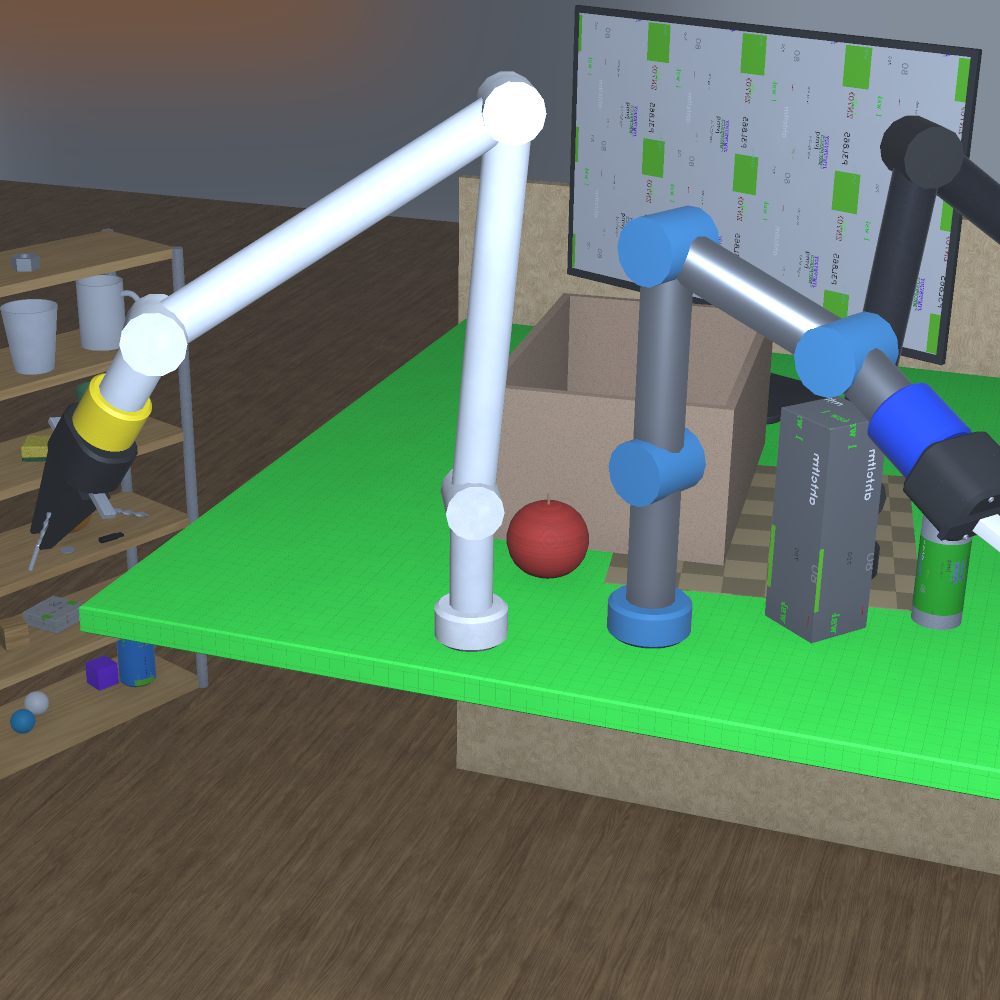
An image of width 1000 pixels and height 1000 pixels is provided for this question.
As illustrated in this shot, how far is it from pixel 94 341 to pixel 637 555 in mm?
1545

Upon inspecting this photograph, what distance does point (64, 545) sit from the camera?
2.899 metres

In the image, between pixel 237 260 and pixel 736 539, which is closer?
pixel 237 260

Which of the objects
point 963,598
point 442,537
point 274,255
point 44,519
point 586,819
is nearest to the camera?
point 274,255

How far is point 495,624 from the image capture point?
156.0 cm

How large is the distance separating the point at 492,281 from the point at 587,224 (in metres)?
0.952

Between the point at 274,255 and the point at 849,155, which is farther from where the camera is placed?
the point at 849,155

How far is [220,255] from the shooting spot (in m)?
6.171

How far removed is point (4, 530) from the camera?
12.515ft

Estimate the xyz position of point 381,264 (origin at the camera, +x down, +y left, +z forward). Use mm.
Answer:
(-848, 426, 6080)

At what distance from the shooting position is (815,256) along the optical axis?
2.122m

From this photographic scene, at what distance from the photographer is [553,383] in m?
2.035

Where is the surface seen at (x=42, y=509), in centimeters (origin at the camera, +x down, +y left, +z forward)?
(0.8, 40.2, 148.4)

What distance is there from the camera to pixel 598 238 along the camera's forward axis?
2.359 m

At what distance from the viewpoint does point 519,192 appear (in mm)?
1422

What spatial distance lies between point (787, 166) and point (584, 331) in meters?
0.332

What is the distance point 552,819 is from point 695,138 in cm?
114.7
